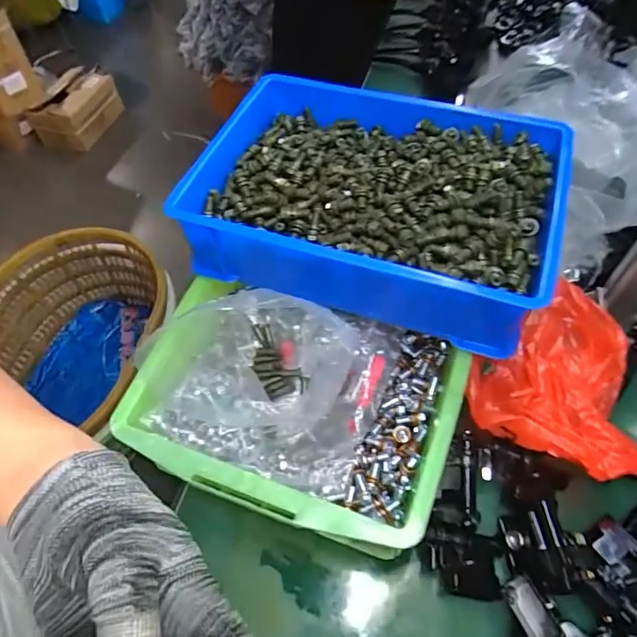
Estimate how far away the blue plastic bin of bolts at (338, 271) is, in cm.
49.6
